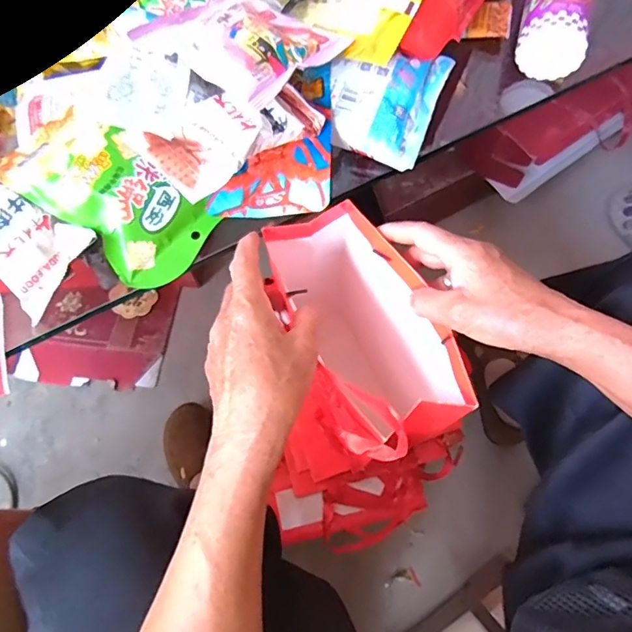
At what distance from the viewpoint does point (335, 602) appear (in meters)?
0.411

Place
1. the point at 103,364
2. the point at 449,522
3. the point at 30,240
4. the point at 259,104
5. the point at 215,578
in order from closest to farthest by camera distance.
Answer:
the point at 215,578 < the point at 259,104 < the point at 30,240 < the point at 449,522 < the point at 103,364

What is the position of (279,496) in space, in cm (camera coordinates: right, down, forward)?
(-4.3, 21.3, 56.0)

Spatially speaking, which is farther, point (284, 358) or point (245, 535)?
point (284, 358)

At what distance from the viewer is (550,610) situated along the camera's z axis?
1.047 feet

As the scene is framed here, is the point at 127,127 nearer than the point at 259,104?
No

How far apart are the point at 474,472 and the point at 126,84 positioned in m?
0.710

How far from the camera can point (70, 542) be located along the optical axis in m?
0.274

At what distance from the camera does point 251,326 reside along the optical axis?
30.0cm

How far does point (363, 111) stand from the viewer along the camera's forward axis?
15.43 inches

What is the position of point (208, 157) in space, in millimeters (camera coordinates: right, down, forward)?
(-79, -116, 347)

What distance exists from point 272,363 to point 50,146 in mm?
248

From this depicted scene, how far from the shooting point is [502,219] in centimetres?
90.9

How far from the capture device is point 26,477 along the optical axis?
0.783 m

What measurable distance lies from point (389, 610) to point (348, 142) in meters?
0.641

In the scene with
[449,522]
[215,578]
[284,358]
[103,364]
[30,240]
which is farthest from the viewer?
[103,364]

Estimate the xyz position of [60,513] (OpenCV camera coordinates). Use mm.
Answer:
(-152, 118, 284)

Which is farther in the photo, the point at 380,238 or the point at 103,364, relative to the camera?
the point at 103,364

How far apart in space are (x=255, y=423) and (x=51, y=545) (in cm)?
13.7

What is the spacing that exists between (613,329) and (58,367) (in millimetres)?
851

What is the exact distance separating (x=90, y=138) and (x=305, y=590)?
1.308 feet

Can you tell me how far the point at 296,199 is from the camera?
366 mm

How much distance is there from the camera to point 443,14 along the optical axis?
14.71 inches
